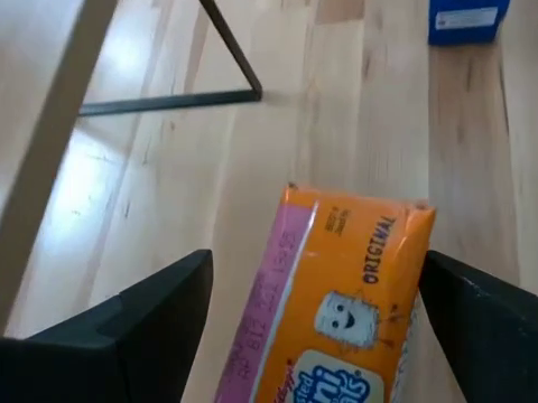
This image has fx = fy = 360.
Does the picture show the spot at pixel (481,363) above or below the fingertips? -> Below
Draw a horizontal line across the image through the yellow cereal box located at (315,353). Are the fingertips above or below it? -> Above
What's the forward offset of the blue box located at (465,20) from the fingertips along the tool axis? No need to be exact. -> 15 centimetres
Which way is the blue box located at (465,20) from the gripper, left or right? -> Right
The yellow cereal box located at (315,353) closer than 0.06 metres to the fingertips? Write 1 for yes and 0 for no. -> 1
